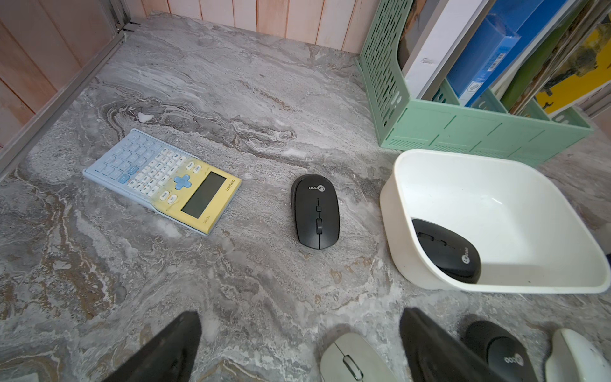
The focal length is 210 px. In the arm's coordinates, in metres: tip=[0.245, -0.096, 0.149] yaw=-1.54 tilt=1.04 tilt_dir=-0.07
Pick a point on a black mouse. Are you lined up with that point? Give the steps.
Black mouse: at (315, 204)
Spot straight below the gripper: (276, 329)
Offset right in the image ≈ 0.037 m
Offset up in the image ≈ 0.120 m
Image right, in the arm's axes = (cos(yaw), sin(yaw)) = (cos(-1.54), sin(-1.54)) = (0.031, -1.000)
Image up, in the arm's axes = (-sin(yaw), cos(yaw)) = (1.000, 0.031)
Move = offset right · image right + offset up · image up = 0.037 · (0.031, -1.000) + 0.120 · (1.000, 0.031) = (0.121, -0.033) m
Target = tip + move = (0.245, -0.096) + (0.121, -0.033) = (0.366, -0.129) m
Distance to move = √(0.121² + (-0.033)²) = 0.125 m
Lined up (within 0.02 m)? 0.125 ≥ 0.02, so no
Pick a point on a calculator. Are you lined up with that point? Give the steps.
Calculator: at (145, 169)
Spot straight below the gripper: (276, 329)
Offset right in the image ≈ -0.167 m
Offset up in the image ≈ 0.153 m
Image right, in the arm's axes = (cos(yaw), sin(yaw)) = (cos(-1.54), sin(-1.54)) = (0.031, -1.000)
Image up, in the arm's axes = (-sin(yaw), cos(yaw)) = (1.000, 0.031)
Move = offset right · image right + offset up · image up = -0.167 · (0.031, -1.000) + 0.153 · (1.000, 0.031) = (0.148, 0.172) m
Target = tip + move = (0.245, -0.096) + (0.148, 0.172) = (0.393, 0.076) m
Distance to move = √(0.148² + 0.172²) = 0.227 m
Lined up (within 0.02 m)? 0.227 ≥ 0.02, so no
